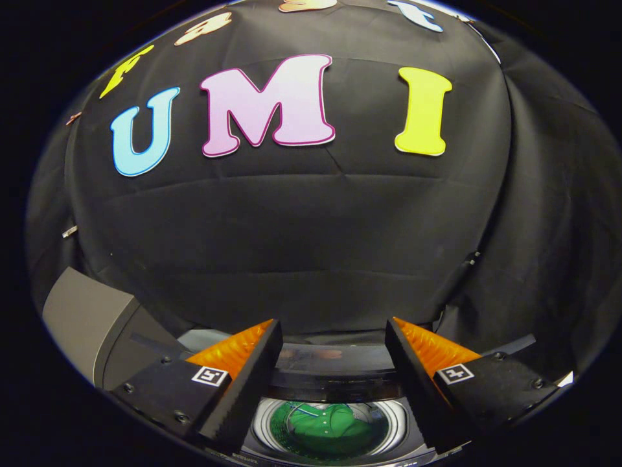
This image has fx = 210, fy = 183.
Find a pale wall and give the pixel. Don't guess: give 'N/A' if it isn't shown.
N/A
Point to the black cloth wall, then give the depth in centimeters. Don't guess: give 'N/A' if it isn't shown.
<317, 246>, 62 cm
